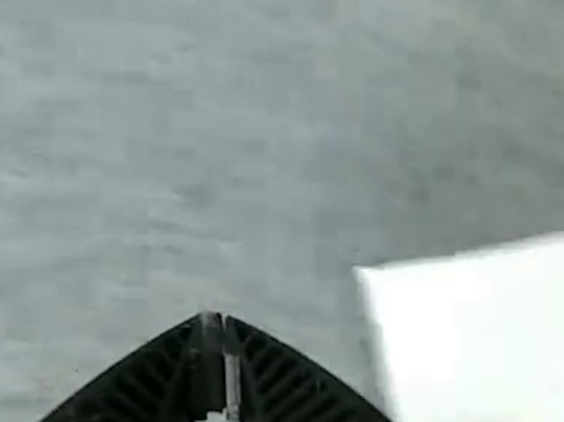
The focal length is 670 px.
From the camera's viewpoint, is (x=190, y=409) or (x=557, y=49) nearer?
(x=190, y=409)

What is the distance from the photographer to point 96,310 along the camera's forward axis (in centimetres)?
20.7

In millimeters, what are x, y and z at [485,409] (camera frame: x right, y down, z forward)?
(67, 66, 226)

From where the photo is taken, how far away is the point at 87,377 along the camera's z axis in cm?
20.8

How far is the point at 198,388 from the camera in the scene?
117mm

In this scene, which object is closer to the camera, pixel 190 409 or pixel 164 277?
pixel 190 409

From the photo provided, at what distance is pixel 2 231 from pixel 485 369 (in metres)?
0.16

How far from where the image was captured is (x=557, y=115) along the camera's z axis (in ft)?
0.74

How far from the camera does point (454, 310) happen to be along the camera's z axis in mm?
223

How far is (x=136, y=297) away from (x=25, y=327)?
0.04m

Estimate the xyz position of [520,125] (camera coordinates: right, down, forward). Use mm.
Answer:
(78, -28, 224)

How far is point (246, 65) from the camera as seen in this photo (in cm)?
21.2

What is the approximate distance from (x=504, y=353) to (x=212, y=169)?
0.374ft

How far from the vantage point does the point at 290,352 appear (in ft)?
0.39

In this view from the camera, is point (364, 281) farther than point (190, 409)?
Yes

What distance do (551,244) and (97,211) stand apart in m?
0.15

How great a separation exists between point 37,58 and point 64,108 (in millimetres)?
17

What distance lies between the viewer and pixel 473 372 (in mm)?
225

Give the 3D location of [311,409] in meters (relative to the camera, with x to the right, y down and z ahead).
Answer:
(0.004, 0.030, 0.102)

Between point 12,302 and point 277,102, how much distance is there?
10.4cm

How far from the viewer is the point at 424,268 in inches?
8.71
